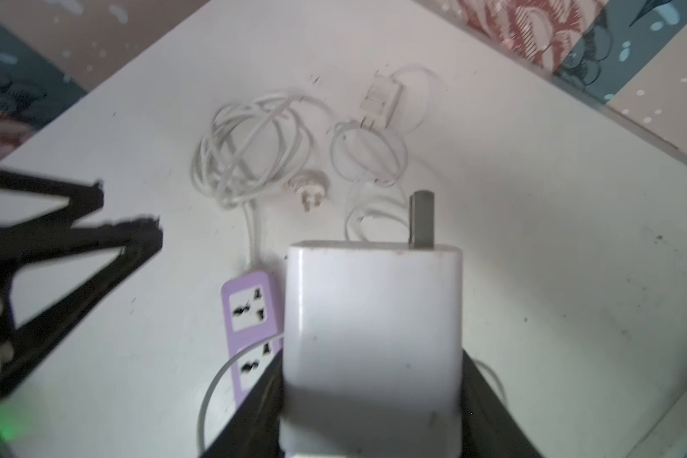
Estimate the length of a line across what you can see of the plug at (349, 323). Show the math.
Physical size ~ 4.8 cm
Edges: (284, 322), (461, 325)
Apparent size = sqrt((461 - 284)**2 + (325 - 322)**2) = 177 px
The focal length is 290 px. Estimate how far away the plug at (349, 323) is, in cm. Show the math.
Distance from the camera = focal length * physical size / apparent size = 290 * 4.8 / 177 = 7.9 cm
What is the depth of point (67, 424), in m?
0.28
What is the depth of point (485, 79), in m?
0.43
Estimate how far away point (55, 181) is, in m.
0.16
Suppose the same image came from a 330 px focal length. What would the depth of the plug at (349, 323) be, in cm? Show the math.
Distance from the camera = focal length * physical size / apparent size = 330 * 4.8 / 177 = 8.9 cm
